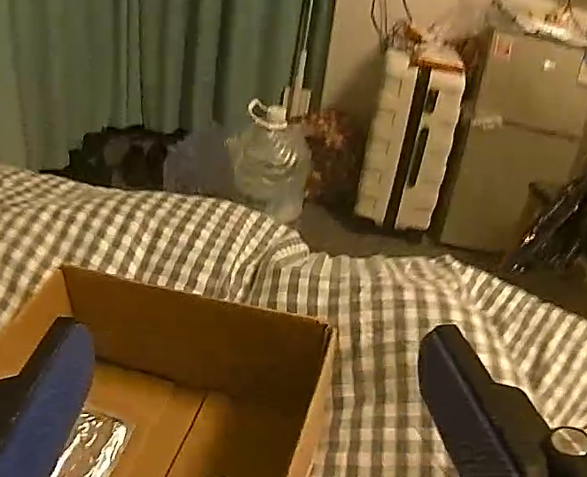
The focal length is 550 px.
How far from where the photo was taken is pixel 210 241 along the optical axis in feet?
1.841

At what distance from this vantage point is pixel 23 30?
4.911ft

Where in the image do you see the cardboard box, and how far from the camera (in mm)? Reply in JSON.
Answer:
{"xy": [170, 325], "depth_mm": 406}

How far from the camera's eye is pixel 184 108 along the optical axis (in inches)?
90.78

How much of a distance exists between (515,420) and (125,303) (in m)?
0.356

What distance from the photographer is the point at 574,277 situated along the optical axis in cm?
126.8

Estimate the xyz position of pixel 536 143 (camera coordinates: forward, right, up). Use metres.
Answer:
(1.706, 0.830, 0.305)

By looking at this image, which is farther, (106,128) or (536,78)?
(106,128)

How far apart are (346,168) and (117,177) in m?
0.846

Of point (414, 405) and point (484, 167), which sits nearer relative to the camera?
point (414, 405)

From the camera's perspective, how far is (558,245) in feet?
3.766

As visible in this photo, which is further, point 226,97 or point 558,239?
point 226,97

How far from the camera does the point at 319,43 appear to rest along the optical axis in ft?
6.759

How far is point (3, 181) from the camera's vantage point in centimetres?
64.8

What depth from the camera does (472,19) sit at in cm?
185.3

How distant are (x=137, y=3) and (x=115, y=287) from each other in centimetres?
201.3

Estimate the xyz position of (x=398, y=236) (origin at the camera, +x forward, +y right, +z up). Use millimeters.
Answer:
(1950, 379, 5)

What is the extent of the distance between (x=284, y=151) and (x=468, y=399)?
5.155 ft
